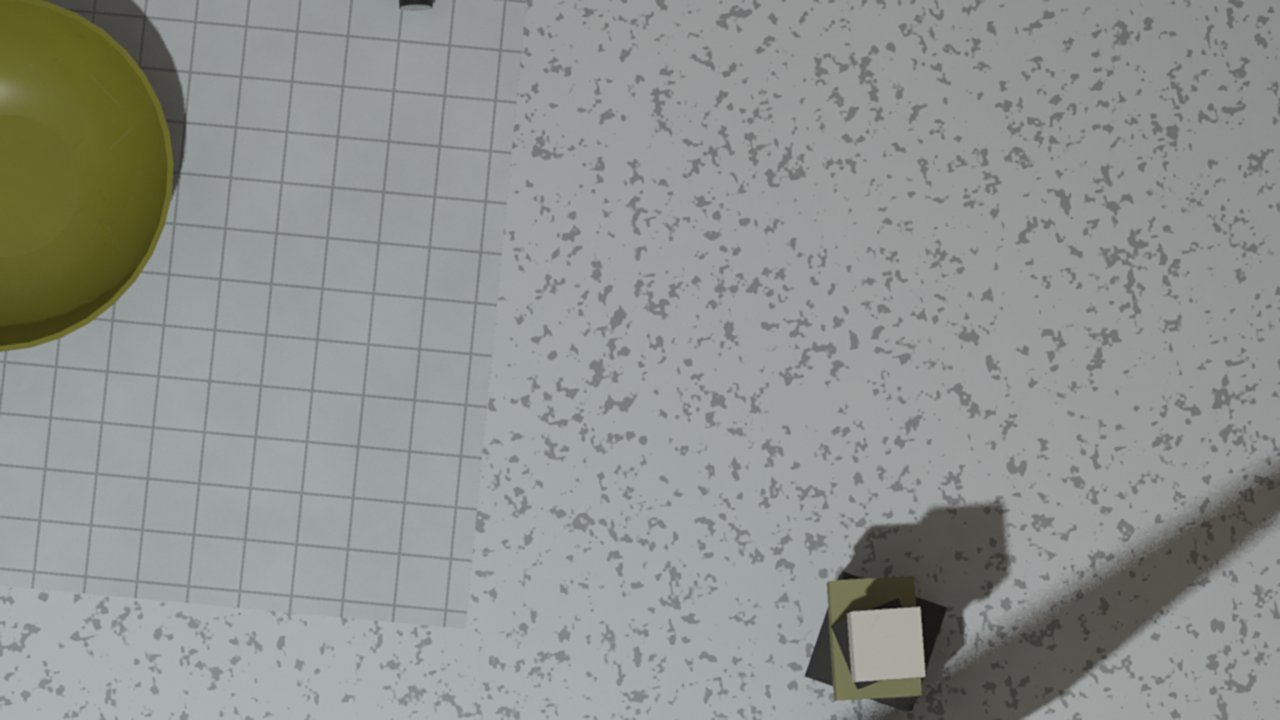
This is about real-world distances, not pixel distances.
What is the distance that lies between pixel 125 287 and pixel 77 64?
130 millimetres

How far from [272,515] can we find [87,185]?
0.201m

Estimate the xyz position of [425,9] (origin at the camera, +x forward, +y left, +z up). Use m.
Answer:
(2.167, 0.114, 0.187)

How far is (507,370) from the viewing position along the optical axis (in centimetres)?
215.4

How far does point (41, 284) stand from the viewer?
2.148 metres

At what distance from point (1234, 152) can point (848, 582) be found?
1.067ft

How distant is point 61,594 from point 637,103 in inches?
15.79

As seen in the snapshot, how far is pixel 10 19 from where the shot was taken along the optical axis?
6.997 feet

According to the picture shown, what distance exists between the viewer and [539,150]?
2.165 metres

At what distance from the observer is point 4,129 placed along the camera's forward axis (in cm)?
216.1

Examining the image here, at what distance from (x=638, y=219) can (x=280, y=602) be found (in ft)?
0.911

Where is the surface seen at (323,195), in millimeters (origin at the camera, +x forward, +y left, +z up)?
(2162, 168, 88)

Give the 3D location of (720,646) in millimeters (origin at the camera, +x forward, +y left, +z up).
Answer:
(2141, -42, -151)

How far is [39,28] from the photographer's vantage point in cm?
213.6

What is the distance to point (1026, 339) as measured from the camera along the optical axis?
215.7 centimetres

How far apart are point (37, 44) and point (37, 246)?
0.351 ft

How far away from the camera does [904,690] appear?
205.5 centimetres

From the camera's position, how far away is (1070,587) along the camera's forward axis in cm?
214.5
